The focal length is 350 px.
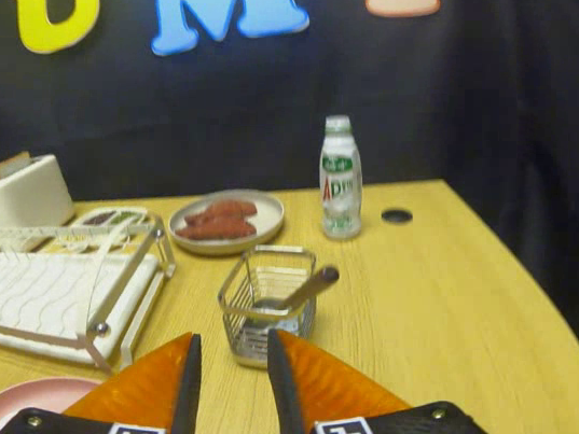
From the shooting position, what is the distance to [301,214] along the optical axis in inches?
25.95

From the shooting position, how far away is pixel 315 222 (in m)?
0.622

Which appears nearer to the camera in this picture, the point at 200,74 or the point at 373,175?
the point at 200,74

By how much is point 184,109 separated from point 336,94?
1.061 feet

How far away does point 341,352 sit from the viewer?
0.322m

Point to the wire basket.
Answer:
[267, 303]

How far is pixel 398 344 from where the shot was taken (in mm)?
323

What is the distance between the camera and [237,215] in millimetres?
621

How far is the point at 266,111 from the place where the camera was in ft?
2.283

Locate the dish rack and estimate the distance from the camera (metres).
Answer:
(35,292), 0.405 metres

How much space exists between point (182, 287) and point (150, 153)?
438 millimetres

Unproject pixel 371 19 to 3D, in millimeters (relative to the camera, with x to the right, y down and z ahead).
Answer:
(183, -446, 595)

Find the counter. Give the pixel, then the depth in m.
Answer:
(450, 313), 0.353 m

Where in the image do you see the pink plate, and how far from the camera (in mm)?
[8,406], 211 mm

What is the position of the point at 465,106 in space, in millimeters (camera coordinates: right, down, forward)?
(394, -265, 669)

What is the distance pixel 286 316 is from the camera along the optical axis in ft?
0.870

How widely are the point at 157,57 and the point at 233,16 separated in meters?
0.193

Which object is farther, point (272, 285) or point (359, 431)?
point (272, 285)

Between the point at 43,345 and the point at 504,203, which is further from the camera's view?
the point at 504,203

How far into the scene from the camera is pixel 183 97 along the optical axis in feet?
2.253

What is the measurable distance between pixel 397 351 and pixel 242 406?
156 mm
